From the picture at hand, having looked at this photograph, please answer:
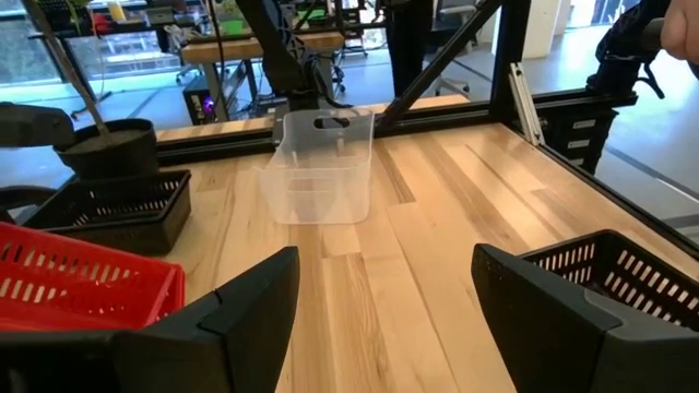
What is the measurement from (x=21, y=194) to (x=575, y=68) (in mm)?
4225

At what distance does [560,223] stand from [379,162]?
0.268 meters

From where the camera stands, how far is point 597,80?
2.300ft

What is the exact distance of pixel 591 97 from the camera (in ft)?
2.262

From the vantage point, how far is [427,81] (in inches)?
24.02

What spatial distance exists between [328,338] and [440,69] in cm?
48.7

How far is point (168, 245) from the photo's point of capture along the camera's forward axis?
0.405 metres

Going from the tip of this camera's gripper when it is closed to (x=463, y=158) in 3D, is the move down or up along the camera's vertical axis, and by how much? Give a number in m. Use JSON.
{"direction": "up", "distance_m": 0.084}

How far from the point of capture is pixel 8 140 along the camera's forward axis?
0.567 ft

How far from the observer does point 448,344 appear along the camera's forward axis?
11.35 inches

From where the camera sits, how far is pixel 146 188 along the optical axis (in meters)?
0.468

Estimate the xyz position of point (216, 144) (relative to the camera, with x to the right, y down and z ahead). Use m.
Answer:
(-0.243, -0.099, 0.629)

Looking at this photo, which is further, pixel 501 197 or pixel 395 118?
pixel 395 118

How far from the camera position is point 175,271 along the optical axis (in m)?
0.276

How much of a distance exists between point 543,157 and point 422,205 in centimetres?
23.3

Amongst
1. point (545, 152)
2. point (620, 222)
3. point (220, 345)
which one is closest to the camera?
point (220, 345)

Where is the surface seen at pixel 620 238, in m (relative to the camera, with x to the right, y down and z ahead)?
(0.229, 0.033, 0.300)

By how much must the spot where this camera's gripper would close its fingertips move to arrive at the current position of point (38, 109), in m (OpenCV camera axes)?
(-0.176, -0.067, 0.076)

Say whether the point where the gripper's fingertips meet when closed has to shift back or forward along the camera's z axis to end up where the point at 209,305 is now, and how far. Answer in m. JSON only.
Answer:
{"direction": "back", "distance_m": 0.042}

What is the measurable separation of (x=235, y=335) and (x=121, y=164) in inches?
19.54

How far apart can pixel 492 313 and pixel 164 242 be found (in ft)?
1.292

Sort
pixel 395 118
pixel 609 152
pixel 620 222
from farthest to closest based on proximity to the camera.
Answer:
pixel 609 152 → pixel 395 118 → pixel 620 222

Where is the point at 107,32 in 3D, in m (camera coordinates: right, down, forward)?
(-2.248, -1.539, 3.203)

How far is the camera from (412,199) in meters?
0.470

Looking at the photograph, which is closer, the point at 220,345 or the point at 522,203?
the point at 220,345

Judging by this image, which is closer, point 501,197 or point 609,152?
point 501,197

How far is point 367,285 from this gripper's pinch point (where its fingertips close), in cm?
24.8
